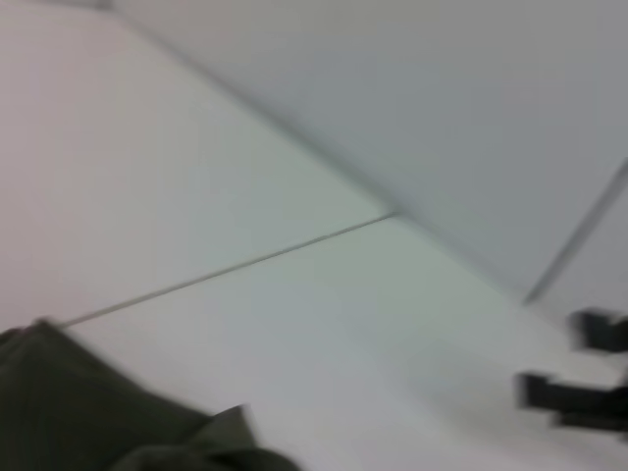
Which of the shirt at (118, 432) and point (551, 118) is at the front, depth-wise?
The shirt at (118, 432)

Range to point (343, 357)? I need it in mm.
449 mm

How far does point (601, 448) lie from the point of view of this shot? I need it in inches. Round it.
19 in

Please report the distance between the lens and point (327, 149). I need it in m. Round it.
0.75 m

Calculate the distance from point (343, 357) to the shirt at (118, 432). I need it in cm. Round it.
19 cm

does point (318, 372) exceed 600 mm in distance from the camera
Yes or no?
No

